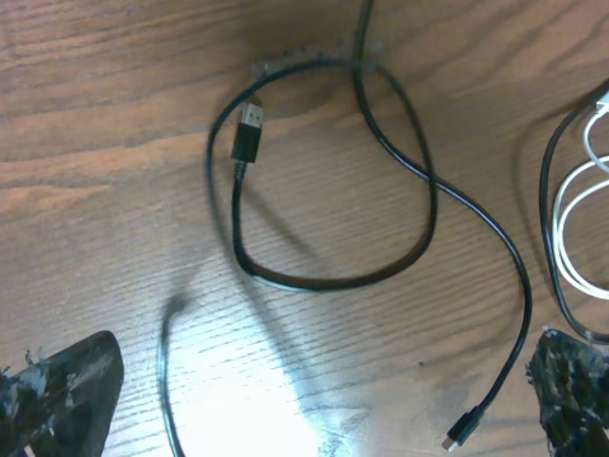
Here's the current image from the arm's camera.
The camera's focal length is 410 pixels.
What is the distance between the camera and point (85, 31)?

9.5 in

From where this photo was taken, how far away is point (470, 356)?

10.5 in

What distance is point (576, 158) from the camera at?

10.4 in

